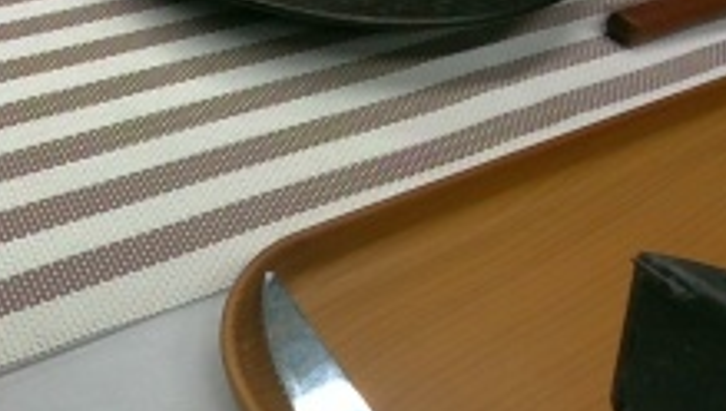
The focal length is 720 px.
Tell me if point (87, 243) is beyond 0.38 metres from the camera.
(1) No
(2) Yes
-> (1) No
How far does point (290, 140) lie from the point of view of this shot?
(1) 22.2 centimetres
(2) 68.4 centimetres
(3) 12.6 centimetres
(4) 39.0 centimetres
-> (1) 22.2 centimetres
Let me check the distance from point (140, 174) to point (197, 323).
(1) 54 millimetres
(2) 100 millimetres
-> (1) 54 millimetres
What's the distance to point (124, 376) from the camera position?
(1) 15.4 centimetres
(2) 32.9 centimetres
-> (1) 15.4 centimetres
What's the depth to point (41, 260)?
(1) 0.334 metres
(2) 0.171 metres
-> (2) 0.171 metres
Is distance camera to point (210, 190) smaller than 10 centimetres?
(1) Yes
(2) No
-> (2) No
